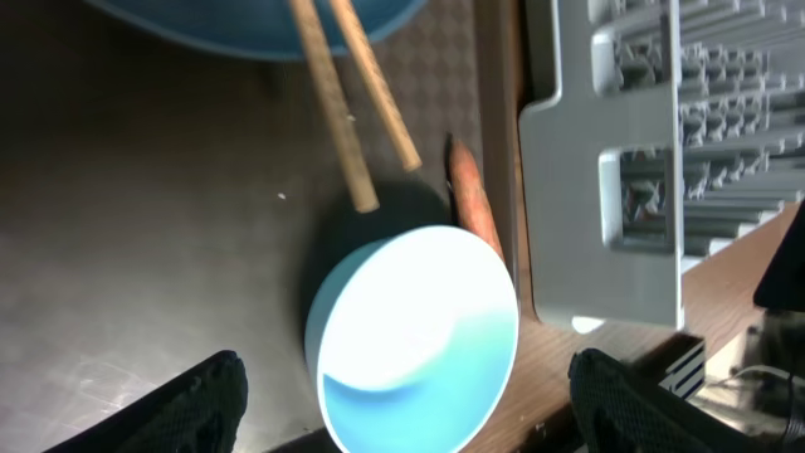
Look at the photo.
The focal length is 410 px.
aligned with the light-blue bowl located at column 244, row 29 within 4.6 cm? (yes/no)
no
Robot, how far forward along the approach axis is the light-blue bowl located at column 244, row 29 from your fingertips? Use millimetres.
124 mm
